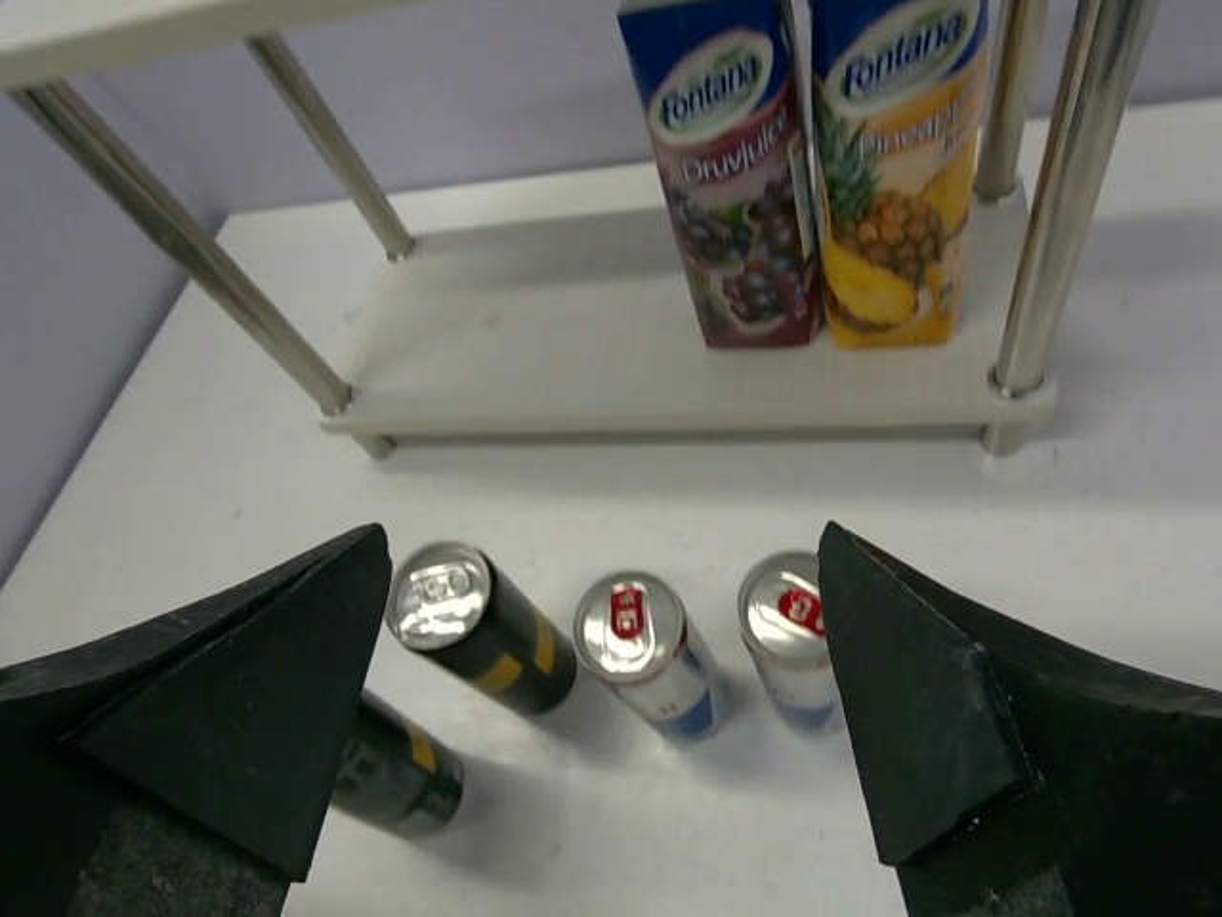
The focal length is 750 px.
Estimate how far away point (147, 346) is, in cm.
80.0
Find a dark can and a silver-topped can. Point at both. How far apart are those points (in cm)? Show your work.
Dark can: pixel (455, 610), depth ≈ 34.9 cm
Silver-topped can: pixel (638, 640), depth ≈ 33.0 cm
Difference across the image ≈ 8.5 cm
Depth difference = 34.9 - 33.0 = 1.9 cm
Total distance = √(difference across the image² + depth difference²) = √(8.5² + 1.9²) = 8.7 cm
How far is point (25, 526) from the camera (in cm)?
68.2
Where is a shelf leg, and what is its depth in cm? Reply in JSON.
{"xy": [1110, 37], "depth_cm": 25.1}
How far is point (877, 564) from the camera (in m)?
0.118
